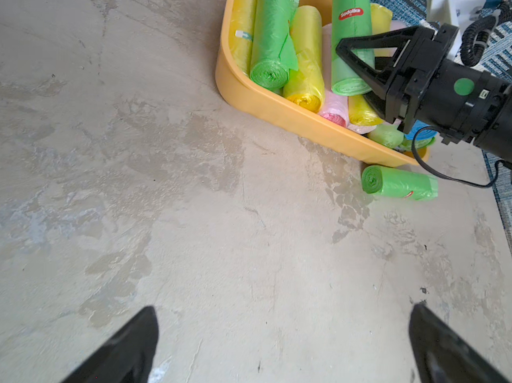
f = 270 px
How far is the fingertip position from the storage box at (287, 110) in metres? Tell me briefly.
Looks like 0.228 metres.
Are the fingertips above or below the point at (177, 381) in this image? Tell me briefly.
In the image, the fingertips are above the point at (177, 381).
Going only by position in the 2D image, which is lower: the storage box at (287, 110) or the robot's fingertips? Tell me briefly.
In the 2D image, the robot's fingertips appear lower than the storage box at (287, 110).
